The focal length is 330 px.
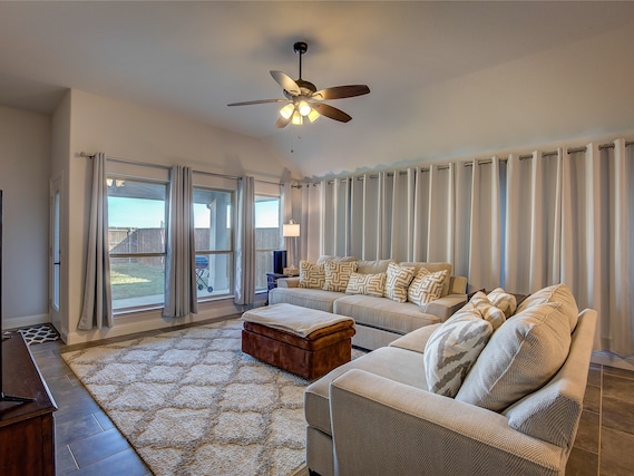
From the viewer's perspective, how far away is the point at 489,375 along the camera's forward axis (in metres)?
1.29

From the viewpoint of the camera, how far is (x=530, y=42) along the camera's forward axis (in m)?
2.79

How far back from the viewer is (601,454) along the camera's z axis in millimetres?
2023

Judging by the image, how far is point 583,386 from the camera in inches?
45.2

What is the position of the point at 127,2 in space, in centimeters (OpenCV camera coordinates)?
(-133, -165, 227)

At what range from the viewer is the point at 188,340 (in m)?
3.78

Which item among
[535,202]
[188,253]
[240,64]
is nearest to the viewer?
[240,64]

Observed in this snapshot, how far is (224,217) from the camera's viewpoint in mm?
5295

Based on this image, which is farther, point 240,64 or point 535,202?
point 535,202

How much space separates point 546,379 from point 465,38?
2.61 meters

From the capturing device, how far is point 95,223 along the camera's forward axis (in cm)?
370

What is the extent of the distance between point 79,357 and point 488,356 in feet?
11.9

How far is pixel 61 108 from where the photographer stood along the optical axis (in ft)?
13.1

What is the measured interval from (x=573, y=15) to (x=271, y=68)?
7.85 feet

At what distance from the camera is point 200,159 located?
4765 mm

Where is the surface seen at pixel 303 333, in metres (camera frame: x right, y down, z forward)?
(-0.11, 0.79, 2.75)

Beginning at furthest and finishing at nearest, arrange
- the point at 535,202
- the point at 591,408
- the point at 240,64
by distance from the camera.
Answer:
the point at 535,202, the point at 240,64, the point at 591,408

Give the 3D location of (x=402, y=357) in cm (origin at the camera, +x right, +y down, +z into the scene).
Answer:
(54, 75, 211)

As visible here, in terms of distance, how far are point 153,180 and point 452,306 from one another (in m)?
3.96

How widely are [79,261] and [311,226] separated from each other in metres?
3.57

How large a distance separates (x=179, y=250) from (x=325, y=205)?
98.4 inches

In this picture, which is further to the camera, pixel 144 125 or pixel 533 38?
pixel 144 125

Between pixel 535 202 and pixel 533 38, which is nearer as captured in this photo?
pixel 533 38
